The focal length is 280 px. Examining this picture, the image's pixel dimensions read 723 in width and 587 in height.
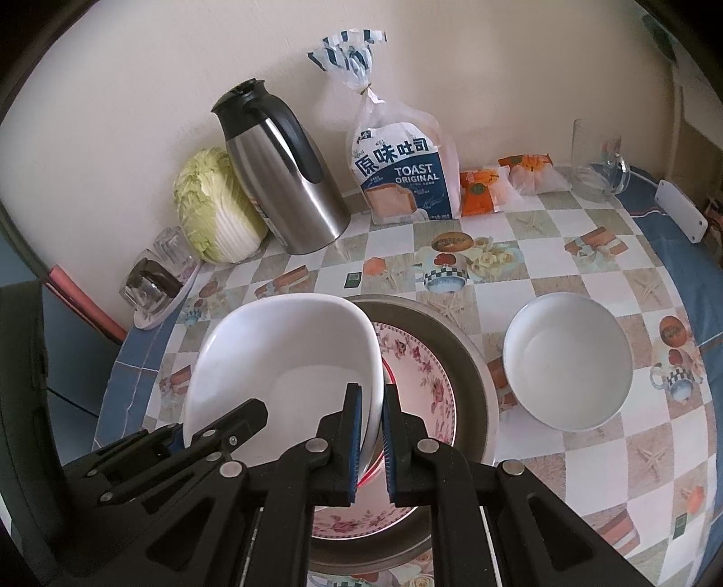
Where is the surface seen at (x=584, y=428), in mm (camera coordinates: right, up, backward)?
(147, -74, -132)

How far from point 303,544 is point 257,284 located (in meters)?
0.419

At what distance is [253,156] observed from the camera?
296 mm

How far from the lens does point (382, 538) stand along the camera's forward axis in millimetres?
132

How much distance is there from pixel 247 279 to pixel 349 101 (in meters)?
0.343

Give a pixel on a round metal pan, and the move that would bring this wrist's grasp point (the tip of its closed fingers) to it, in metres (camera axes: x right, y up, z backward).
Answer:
(470, 361), offset (0.074, 0.005, -0.060)

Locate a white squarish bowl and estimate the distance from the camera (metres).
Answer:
[289, 357], 0.178 metres

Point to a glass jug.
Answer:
[599, 167]

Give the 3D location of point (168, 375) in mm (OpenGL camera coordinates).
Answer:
(-337, -98, -378)

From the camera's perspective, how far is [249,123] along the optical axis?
26.2cm

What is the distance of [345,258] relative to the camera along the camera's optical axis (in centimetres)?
37.7

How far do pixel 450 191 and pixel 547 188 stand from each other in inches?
6.54

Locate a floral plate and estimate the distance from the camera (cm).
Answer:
[420,366], 21.0 cm

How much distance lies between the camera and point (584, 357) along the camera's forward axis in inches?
7.01

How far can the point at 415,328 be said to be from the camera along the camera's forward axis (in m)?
0.224

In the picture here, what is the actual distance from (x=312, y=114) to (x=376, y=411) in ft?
1.531

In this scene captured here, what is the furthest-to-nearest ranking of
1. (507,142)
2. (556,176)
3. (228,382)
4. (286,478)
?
1. (507,142)
2. (556,176)
3. (228,382)
4. (286,478)

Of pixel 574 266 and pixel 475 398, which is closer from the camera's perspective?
pixel 475 398

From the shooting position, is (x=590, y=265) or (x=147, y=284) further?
(x=147, y=284)

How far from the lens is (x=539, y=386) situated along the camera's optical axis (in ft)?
0.616

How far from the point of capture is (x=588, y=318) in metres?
0.177
